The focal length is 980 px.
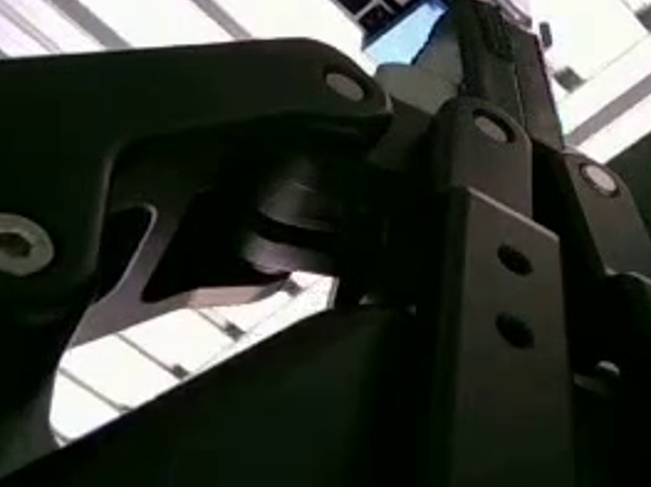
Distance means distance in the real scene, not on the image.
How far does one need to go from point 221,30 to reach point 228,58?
27.5cm

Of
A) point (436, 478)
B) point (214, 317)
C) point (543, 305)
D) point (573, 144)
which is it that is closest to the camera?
point (436, 478)

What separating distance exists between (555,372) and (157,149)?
43 mm

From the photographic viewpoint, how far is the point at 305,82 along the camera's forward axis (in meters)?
0.112

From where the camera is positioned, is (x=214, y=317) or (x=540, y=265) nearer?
(x=540, y=265)

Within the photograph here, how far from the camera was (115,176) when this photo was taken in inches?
3.69

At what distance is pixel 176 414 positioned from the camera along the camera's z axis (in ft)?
0.243

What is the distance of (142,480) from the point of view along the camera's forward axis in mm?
68

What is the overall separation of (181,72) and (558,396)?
52mm

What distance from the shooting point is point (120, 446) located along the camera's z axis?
0.231ft

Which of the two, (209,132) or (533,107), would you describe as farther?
(533,107)

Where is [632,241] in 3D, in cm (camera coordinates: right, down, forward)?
(3.6, 0.0, 11.4)

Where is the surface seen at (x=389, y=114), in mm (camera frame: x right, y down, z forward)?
(8, -16, 118)

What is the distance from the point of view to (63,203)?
3.31 inches

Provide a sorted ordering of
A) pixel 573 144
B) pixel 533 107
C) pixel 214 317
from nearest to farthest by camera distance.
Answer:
pixel 533 107 < pixel 573 144 < pixel 214 317

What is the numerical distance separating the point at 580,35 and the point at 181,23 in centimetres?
15.3

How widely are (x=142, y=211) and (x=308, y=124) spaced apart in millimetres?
20

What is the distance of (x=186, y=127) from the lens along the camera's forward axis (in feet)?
0.323

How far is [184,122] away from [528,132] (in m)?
0.050

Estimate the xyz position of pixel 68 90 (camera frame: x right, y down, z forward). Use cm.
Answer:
(-2.5, -1.5, 9.6)

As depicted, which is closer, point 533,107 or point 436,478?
point 436,478

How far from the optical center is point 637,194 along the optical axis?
1381 millimetres

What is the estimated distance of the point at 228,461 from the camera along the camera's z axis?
7.2cm
